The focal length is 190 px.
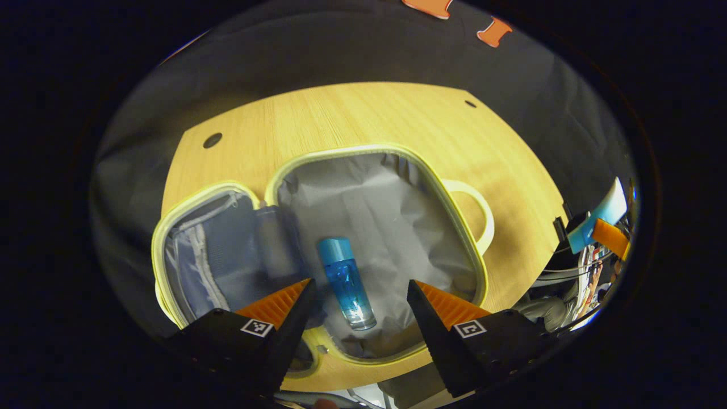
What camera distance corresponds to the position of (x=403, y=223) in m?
0.273

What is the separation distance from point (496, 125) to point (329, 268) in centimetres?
73.7

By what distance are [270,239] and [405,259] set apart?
0.184m

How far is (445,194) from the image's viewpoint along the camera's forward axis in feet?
0.750

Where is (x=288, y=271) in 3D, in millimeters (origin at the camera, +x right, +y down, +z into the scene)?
(-77, 74, 165)

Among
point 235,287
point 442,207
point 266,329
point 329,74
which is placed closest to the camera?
point 266,329

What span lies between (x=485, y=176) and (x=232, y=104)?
71.8cm

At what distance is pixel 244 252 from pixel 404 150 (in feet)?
0.911

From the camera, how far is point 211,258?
0.178 m

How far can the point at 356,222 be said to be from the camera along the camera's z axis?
0.267 meters

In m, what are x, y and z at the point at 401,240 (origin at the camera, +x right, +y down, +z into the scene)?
(0.058, 0.055, 0.261)

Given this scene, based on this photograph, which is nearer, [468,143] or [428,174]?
[428,174]

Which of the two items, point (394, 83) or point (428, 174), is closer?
point (428, 174)

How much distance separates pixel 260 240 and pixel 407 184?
23.5cm

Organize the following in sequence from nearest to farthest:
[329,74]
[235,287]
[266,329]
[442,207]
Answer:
[266,329], [235,287], [442,207], [329,74]

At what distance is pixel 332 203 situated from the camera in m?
0.276

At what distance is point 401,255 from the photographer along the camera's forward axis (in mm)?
251

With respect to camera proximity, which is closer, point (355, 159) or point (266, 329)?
point (266, 329)

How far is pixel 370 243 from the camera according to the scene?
0.836 feet

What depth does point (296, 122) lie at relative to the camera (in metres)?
0.358

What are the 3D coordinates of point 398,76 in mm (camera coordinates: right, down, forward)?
(126, -523, 476)

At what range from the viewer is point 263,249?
17.0cm

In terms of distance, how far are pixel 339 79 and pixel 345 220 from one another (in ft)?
1.621
